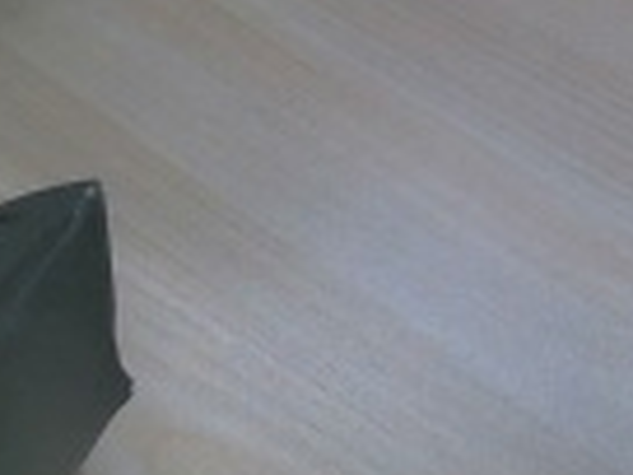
* **depth reading for the spot at pixel 95,318 (cm):** 9.9
* **measured depth of the spot at pixel 262,90 (cm):** 17.8
* **the spot at pixel 383,76 depth from viewpoint (cm):** 17.6
* **the spot at pixel 463,323 z distance from camera (cm):** 15.5
